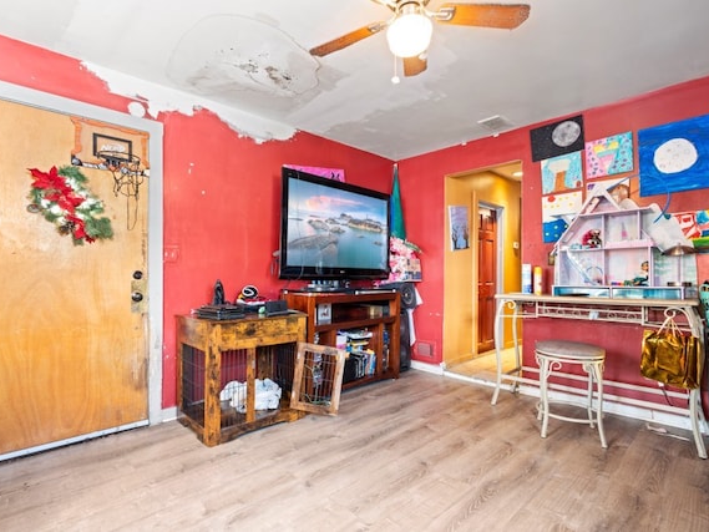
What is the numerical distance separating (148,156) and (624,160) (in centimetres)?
351

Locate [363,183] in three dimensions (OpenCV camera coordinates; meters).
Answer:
(0.09, -0.91, 3.99)

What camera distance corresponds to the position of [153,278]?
245 centimetres

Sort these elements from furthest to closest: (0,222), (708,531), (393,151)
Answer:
1. (393,151)
2. (0,222)
3. (708,531)

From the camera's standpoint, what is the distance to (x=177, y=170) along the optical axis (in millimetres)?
2585

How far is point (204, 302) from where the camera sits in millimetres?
2718

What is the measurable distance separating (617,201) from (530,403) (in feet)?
5.67

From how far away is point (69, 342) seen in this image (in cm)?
212

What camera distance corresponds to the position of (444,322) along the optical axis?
3.95 m

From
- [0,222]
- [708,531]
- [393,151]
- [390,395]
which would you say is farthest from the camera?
[393,151]

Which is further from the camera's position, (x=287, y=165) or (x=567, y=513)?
(x=287, y=165)

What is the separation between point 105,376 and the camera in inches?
88.5

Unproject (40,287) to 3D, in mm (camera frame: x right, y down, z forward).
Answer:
(-1836, 123, 2033)

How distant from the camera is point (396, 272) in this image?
158 inches

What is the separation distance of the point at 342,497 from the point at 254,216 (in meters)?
2.16

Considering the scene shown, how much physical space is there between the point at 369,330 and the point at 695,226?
8.43 feet

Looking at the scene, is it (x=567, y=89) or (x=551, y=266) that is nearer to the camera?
(x=567, y=89)

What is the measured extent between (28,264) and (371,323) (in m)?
2.51

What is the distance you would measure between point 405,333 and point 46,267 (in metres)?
3.13

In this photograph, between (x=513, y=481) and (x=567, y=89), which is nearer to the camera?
(x=513, y=481)

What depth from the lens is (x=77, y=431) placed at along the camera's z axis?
215 cm

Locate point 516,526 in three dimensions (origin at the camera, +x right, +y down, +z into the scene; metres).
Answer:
(0.67, 1.09, 1.54)

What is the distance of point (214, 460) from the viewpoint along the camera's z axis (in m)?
2.00
